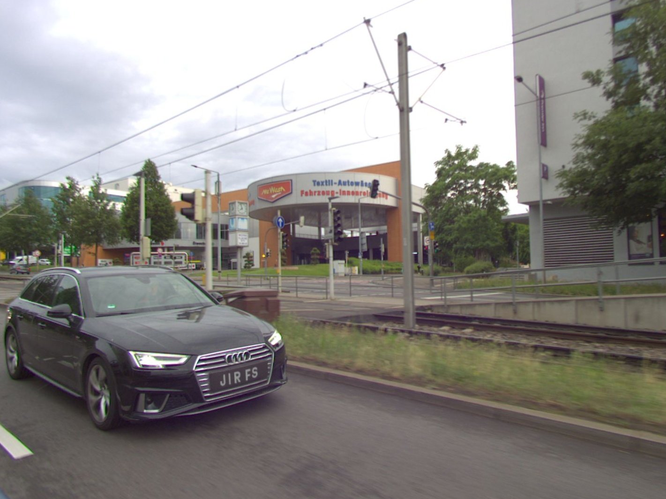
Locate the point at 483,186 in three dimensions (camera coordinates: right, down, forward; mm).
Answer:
(15874, -6502, 48559)

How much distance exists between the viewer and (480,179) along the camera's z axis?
49.3 metres

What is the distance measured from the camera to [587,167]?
24.9m

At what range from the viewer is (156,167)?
59.5 m

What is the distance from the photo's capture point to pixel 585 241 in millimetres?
32185

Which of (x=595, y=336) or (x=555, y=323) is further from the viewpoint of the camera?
(x=555, y=323)

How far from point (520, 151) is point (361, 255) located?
31.1m

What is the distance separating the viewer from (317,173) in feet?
245

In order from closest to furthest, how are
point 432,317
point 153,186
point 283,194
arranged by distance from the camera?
point 432,317, point 153,186, point 283,194

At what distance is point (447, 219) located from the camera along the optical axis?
49715 millimetres

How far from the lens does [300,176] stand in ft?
247

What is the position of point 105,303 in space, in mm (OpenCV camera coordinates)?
(-2980, 695, 6278)

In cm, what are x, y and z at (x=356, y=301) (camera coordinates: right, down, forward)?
(95, 195, 1805)

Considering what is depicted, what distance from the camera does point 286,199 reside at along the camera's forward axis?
250 ft

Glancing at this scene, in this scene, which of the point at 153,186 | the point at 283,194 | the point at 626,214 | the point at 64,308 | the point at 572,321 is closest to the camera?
the point at 64,308

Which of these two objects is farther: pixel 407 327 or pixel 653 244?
pixel 653 244

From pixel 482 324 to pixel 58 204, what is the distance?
7396cm

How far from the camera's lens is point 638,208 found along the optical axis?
73.1ft

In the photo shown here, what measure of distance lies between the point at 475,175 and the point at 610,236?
798 inches

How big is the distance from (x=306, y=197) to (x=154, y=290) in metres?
68.7

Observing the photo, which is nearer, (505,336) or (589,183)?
(505,336)

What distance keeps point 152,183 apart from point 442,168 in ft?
115

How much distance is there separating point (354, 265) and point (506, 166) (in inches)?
1023
